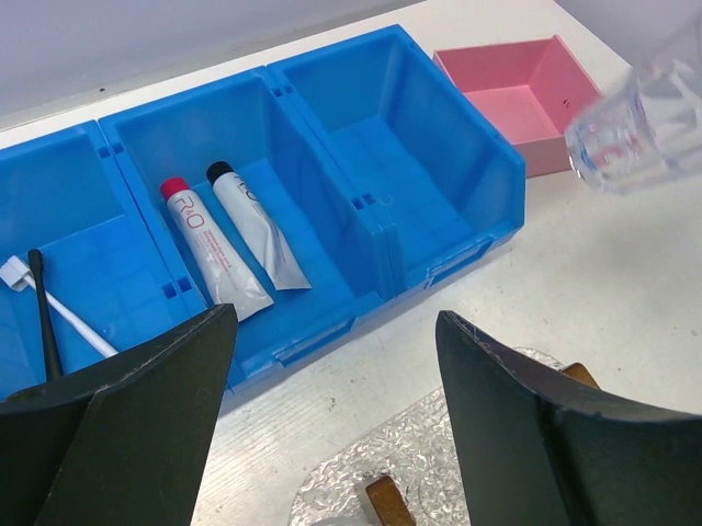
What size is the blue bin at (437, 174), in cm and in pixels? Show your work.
True size ≈ 24.6 cm
Edge pixels: (352, 39), (477, 258)
Apparent size = sqrt((477 - 352)^2 + (258 - 39)^2) = 252 px
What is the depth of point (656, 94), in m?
0.248
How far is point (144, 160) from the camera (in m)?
0.388
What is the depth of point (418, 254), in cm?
44.7
